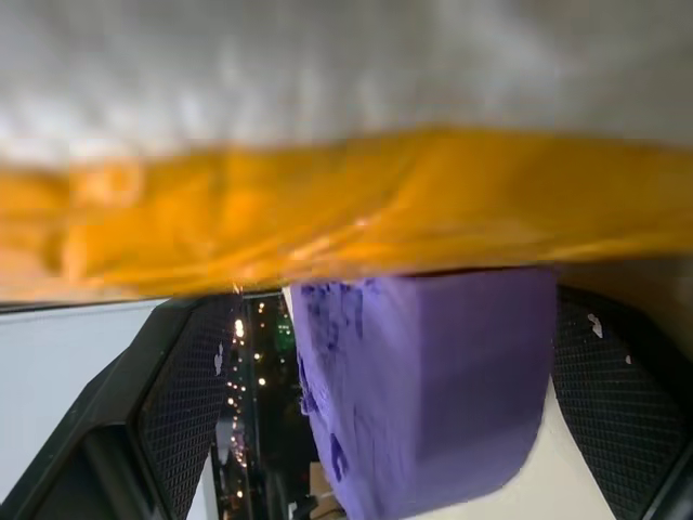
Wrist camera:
Which one's further back, pixel (348, 61) or pixel (195, 431)?
[1] pixel (348, 61)
[2] pixel (195, 431)
Answer:
2
Which one's further back, pixel (203, 404) or pixel (380, 55)?
[1] pixel (380, 55)
[2] pixel (203, 404)
Answer:
2
Taking depth into account, what's the distance between pixel (380, 55) and the purple block located at (422, 391)?
[1] 94 millimetres
[2] 46 millimetres
[3] 23 millimetres
[4] 11 millimetres
Answer:
2
Estimate, in the real 3D scene, the distance from pixel (417, 398) to pixel (203, 404).
[1] 18 millimetres
[2] 37 millimetres
[3] 166 millimetres
[4] 79 millimetres
Answer:
2
So how far away from us is the purple block located at (422, 391) in this picture?
[1] 242 millimetres
[2] 64 millimetres
[3] 125 millimetres
Answer:
2
For the log: distance between pixel (106, 291) and pixel (502, 265)?
[1] 62 millimetres
[2] 97 millimetres
Answer:
1
So is pixel (106, 291) further from the camera than 200 millimetres, would you say?
[1] Yes
[2] No
Answer:
2
Give an estimate of the distance between pixel (195, 431) and pixel (348, 61).
[1] 130 millimetres
[2] 62 millimetres
Answer:
2
